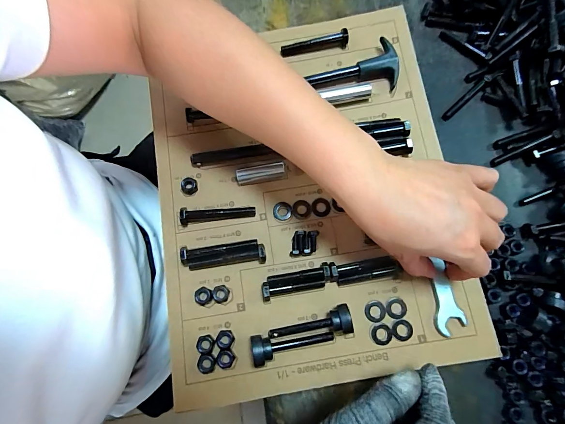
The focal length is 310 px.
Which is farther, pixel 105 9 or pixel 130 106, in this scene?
pixel 130 106

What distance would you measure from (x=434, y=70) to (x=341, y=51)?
0.139 m

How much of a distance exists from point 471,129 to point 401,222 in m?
0.244

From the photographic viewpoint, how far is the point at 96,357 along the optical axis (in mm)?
217

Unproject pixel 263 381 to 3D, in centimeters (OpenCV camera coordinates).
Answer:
(-1.7, 15.5, 28.1)

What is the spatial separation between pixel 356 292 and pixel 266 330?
0.310 ft

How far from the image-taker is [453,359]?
0.930 ft

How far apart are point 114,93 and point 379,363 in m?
1.438

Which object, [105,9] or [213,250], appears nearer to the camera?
[105,9]

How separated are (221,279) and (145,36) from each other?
0.215 m

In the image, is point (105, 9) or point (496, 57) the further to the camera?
point (496, 57)

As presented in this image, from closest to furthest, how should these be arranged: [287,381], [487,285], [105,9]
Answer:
[105,9], [287,381], [487,285]

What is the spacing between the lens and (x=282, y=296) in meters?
0.302

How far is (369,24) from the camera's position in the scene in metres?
0.354

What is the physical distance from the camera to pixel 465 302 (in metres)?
0.291

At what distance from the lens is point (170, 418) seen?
1008 mm

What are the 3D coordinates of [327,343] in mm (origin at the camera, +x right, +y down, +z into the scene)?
(43, 125, 291)

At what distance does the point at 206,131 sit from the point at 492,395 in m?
0.414

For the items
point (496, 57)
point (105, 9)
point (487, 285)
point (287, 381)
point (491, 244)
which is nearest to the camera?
point (105, 9)

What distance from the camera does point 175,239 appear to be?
312 millimetres

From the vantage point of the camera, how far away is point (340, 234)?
0.315 meters

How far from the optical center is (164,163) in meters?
0.333

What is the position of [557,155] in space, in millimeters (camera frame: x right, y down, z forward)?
(311, -64, 348)
